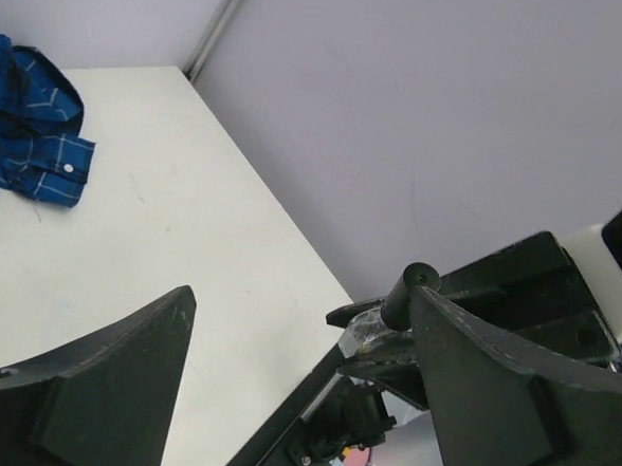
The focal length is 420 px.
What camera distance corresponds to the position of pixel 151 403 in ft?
0.349

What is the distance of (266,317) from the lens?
73.6cm

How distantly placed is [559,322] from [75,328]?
0.551 m

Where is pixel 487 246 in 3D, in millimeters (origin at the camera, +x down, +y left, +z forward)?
(26, -324, 764)

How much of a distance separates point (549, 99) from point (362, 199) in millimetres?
370

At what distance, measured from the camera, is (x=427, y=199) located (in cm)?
79.3

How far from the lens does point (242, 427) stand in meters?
0.606

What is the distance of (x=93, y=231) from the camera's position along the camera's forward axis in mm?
617

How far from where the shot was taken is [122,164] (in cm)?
71.1

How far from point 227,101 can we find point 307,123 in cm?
21.8

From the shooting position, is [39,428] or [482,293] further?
[482,293]

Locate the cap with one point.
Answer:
(408, 287)

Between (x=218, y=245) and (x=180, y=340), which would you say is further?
(x=218, y=245)

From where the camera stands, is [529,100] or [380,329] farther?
[529,100]

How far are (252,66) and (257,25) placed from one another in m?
0.079

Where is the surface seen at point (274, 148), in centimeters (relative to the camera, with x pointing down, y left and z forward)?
(-19.0, 8.2, 94.0)

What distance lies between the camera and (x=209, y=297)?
686 mm

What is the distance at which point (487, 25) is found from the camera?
65.3 cm
